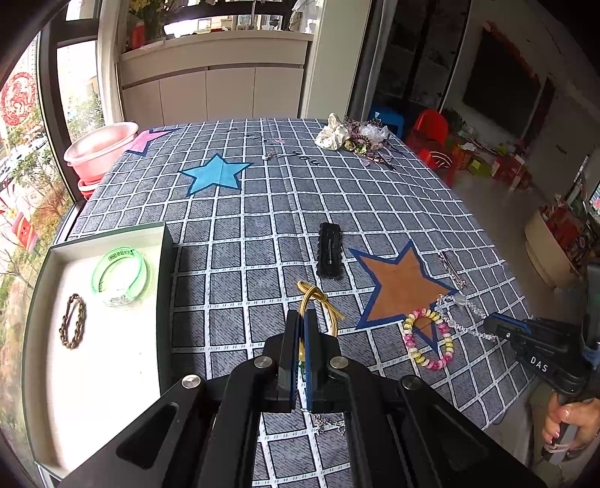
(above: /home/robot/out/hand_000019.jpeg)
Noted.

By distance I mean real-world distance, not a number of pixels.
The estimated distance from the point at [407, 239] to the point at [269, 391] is 30.3 cm.
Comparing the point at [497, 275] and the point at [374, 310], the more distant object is the point at [497, 275].
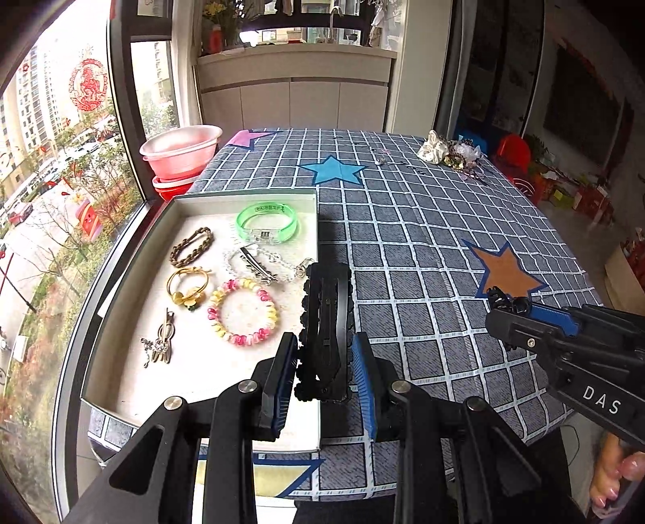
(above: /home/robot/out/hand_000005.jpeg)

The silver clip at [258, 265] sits 24.9 cm from the camera.
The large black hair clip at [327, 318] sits 13.0 cm from the camera.
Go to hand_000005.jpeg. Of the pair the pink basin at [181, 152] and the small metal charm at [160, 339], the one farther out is the pink basin.
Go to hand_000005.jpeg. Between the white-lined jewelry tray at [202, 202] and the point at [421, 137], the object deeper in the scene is the point at [421, 137].
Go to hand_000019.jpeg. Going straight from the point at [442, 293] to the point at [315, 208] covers 21.2 cm.
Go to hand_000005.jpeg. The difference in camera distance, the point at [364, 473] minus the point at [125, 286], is -6.4 cm.
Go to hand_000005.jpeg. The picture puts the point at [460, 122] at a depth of 138.2 cm.
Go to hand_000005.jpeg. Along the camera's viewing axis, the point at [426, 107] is 112.0 cm out.
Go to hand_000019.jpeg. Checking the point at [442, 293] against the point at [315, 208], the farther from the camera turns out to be the point at [315, 208].
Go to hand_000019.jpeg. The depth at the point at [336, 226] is 29.2 cm.
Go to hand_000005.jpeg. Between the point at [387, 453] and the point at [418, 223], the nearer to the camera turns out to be the point at [387, 453].
